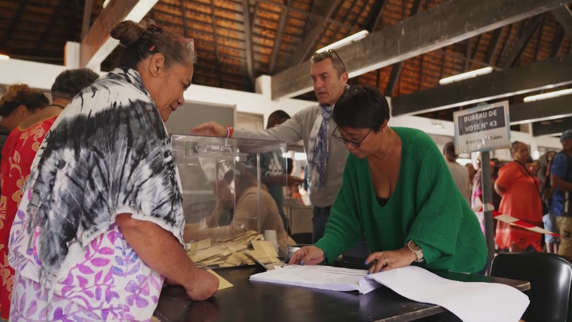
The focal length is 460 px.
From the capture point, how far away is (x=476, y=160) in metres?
7.36

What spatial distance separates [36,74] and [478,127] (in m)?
5.55

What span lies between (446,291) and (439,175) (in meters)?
0.49

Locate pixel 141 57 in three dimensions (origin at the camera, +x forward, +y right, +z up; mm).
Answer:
(1236, -386, 277)

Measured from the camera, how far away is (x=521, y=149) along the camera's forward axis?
5.46 m

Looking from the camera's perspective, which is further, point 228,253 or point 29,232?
point 228,253

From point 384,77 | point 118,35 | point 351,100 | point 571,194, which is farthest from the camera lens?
point 384,77

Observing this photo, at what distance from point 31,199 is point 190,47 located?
601 mm

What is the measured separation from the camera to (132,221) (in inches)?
41.0

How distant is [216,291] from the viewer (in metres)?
1.28

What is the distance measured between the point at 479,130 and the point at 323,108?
178cm

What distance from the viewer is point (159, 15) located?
24.4ft

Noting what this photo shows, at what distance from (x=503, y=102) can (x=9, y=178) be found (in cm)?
335

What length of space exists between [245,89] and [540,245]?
5.79 meters

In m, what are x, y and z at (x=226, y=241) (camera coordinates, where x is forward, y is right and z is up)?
(1.83, -0.24, -0.32)

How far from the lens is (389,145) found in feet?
5.57

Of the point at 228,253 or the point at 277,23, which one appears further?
the point at 277,23

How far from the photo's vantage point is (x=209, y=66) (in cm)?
847

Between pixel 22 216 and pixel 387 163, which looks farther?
pixel 387 163

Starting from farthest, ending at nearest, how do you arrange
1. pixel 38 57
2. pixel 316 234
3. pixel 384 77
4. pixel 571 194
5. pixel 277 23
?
pixel 384 77 → pixel 277 23 → pixel 38 57 → pixel 571 194 → pixel 316 234

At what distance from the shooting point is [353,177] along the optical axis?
1836mm

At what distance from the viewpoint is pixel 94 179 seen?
3.39 feet

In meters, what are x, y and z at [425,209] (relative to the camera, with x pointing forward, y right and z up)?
(1.50, 0.45, -0.16)
